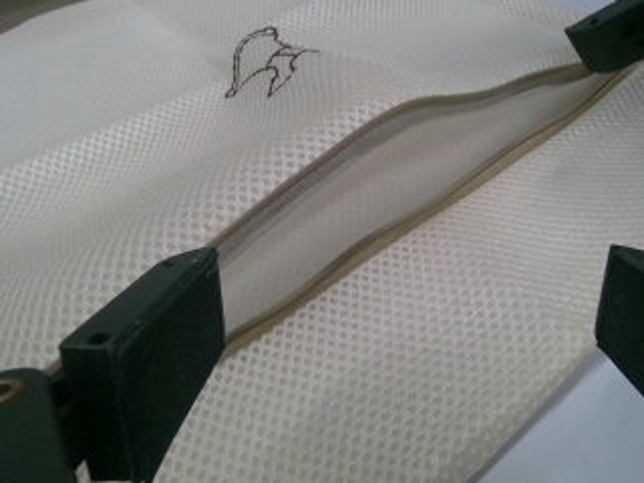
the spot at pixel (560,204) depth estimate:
18.0 centimetres.
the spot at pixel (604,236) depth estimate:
16.5 centimetres.
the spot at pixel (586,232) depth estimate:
16.8 centimetres.
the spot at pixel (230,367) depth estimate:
15.4 centimetres.
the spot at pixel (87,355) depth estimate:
6.5 centimetres.
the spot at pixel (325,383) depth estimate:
14.6 centimetres.
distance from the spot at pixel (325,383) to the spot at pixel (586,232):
12.0 centimetres.
